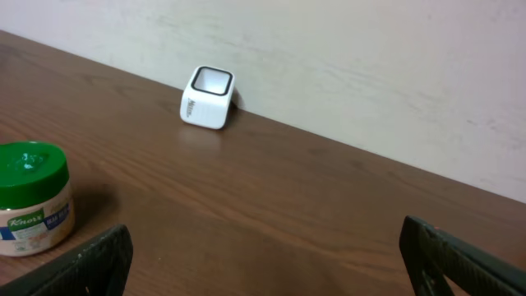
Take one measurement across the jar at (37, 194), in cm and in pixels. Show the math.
Actual size ≈ 9.6 cm
Edges: (37, 142), (37, 252)
Size in the image = 252 − 142 = 110 px
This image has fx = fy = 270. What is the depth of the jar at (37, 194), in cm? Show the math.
Distance from the camera = focal length × actual size ÷ size in the image = 270 × 9.6 ÷ 110 = 23.6 cm
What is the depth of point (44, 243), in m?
0.233
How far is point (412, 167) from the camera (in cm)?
58.4
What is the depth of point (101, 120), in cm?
44.9
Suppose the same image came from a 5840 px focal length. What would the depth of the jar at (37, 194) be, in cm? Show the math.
Distance from the camera = focal length × actual size ÷ size in the image = 5840 × 9.6 ÷ 110 = 509.7 cm
